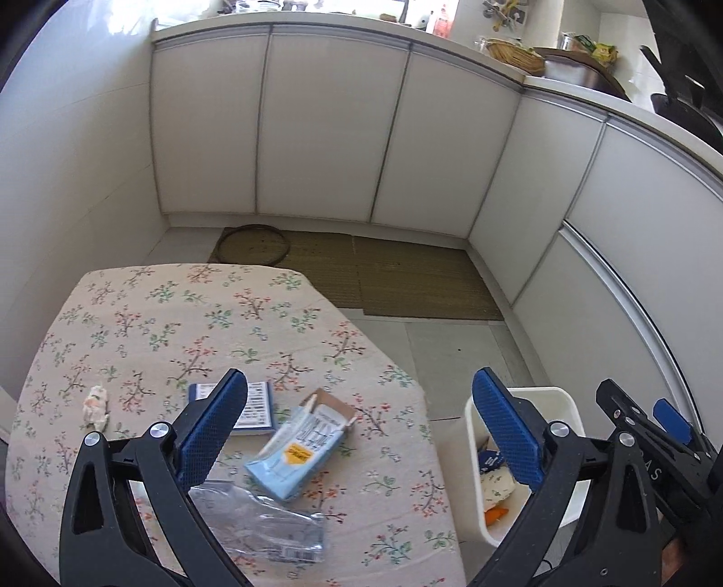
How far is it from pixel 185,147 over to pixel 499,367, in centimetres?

That's roughly 118.1 centimeters.

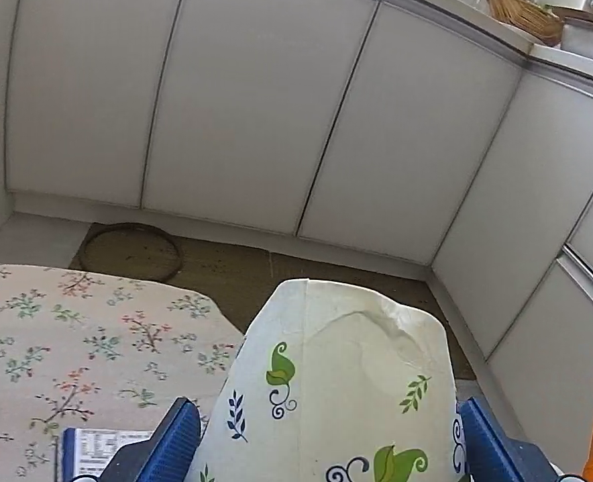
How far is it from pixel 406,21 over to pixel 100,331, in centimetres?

That's roughly 83.9 centimeters.

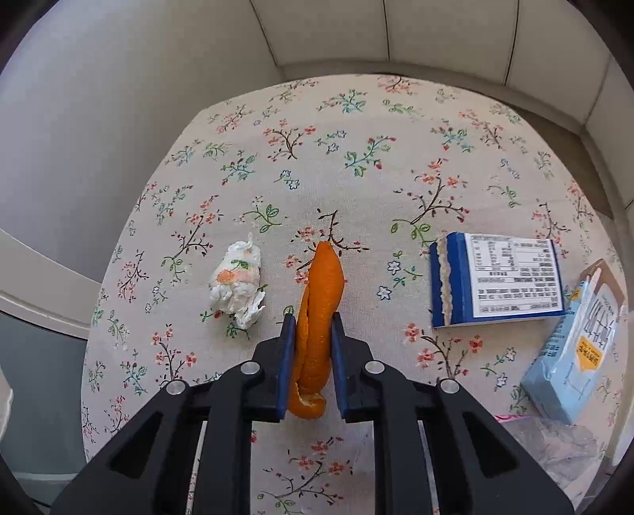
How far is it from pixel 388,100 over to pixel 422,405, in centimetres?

That's roughly 25.5 centimeters.

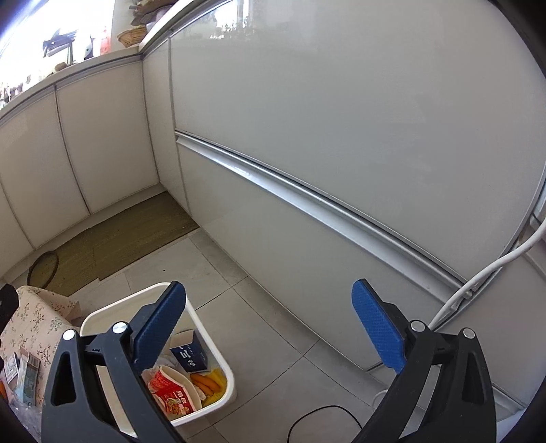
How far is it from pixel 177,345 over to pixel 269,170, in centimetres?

That's roughly 39.3 centimeters.

